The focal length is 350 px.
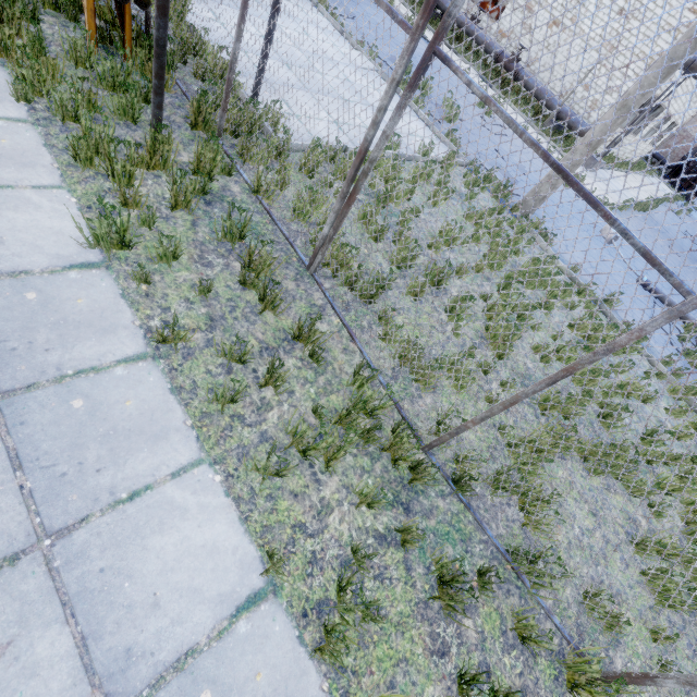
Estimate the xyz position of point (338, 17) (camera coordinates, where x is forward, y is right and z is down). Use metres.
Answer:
(11.88, -0.35, -11.27)

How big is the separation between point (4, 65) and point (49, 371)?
362cm

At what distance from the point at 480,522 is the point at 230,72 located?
581 centimetres

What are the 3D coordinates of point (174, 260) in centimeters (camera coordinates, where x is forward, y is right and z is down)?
(347, -173, -87)

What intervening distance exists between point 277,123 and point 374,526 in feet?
19.1

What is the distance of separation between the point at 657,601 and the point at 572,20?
2953cm

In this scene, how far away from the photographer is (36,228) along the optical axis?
3021 millimetres

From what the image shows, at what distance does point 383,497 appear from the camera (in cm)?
314

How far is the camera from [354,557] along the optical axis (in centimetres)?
273

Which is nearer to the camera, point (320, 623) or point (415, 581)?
point (320, 623)

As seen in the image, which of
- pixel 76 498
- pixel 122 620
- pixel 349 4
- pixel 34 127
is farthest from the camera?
pixel 349 4

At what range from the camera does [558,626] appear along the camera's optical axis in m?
3.20

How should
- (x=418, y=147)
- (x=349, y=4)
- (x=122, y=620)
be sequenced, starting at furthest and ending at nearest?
(x=349, y=4), (x=418, y=147), (x=122, y=620)

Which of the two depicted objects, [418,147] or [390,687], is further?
[418,147]

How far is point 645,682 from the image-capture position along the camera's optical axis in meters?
2.84

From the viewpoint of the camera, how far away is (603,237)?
1216cm

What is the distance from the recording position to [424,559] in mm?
3004

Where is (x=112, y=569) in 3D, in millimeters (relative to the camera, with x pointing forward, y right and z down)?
(2094, -1417, 1325)

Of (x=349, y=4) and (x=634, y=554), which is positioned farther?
(x=349, y=4)

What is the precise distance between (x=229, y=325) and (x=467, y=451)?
2701 mm

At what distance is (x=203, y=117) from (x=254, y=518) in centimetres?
505

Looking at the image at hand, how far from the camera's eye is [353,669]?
2.36 meters

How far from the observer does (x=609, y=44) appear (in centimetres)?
1984
